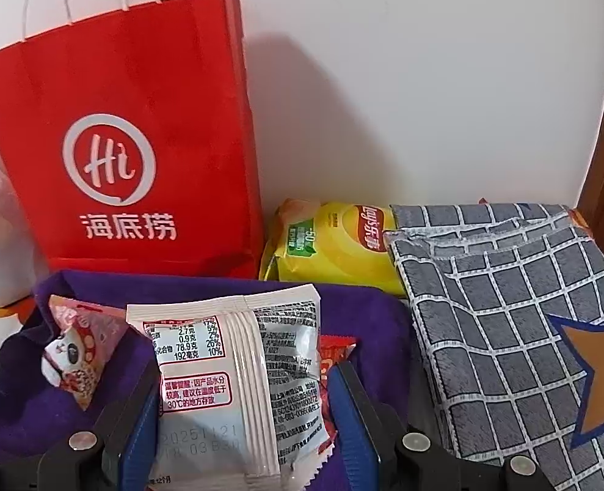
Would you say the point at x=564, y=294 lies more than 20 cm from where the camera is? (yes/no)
yes
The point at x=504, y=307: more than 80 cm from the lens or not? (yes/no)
no
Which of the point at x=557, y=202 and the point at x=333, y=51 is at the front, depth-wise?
the point at x=333, y=51
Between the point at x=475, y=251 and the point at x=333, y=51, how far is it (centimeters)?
about 23.8 cm
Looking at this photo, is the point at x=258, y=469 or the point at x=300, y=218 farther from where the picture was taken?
the point at x=300, y=218
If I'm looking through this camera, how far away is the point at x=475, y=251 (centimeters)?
about 34.5 cm
